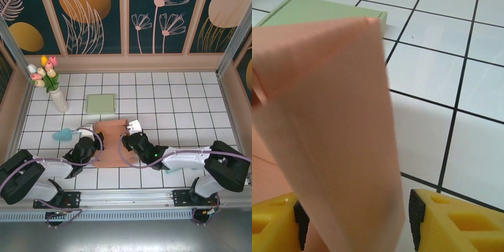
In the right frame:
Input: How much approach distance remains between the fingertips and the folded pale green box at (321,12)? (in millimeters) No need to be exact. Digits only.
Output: 275
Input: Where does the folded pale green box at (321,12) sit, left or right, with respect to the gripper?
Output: left
